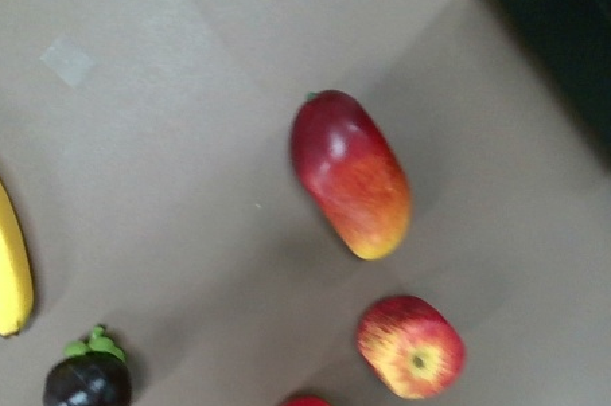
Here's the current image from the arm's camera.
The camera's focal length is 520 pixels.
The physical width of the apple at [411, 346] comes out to 78 mm.
